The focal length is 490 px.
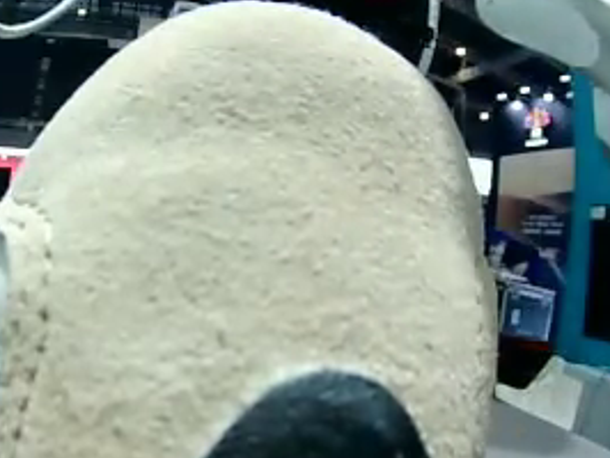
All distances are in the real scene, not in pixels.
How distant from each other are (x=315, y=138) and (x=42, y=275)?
3.7 centimetres

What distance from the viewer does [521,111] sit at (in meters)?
5.191

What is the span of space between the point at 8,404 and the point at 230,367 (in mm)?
25

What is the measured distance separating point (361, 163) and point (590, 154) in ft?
7.441

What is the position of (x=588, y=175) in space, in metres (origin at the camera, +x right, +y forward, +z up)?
(1.272, 1.902, 0.302)

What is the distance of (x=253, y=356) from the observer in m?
0.049

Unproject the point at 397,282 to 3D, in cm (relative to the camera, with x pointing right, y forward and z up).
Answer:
(1.1, 5.8, -0.6)

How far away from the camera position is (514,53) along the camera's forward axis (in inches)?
203.20

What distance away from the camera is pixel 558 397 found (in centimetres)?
133.3

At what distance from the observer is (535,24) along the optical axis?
43.1cm

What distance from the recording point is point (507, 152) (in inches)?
208.88

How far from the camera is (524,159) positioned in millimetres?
4860

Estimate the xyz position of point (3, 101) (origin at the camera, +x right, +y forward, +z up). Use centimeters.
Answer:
(-313.1, 443.7, 155.5)

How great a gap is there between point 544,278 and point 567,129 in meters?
1.622

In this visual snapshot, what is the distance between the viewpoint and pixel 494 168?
518.7cm

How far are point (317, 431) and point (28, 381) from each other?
3.1 centimetres

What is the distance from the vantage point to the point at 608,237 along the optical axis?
114.9 cm

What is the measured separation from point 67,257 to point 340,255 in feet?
0.102
